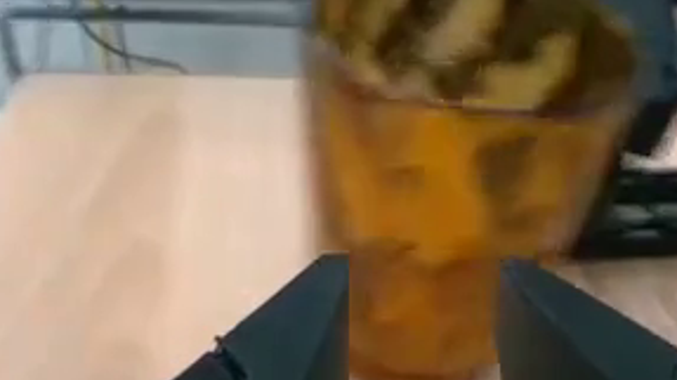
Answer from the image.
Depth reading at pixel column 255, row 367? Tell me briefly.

It's 7 centimeters away.

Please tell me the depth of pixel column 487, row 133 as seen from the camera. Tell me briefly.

I'd estimate 17 centimeters.

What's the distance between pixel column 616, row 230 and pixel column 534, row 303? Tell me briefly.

It comes to 44 centimeters.

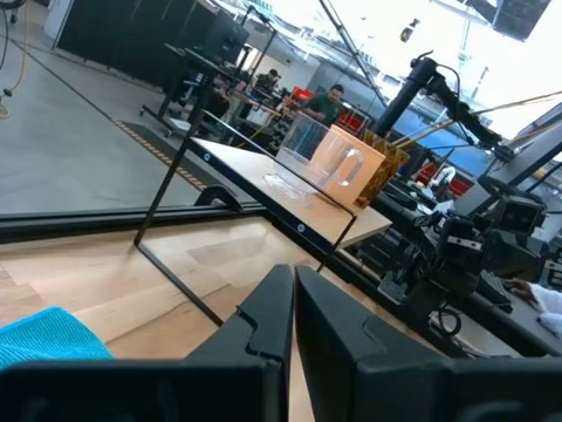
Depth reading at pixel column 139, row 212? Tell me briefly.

It's 55 centimeters away.

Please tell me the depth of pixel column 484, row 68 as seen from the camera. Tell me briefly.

I'd estimate 340 centimeters.

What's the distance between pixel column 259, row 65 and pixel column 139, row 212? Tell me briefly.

It comes to 373 centimeters.

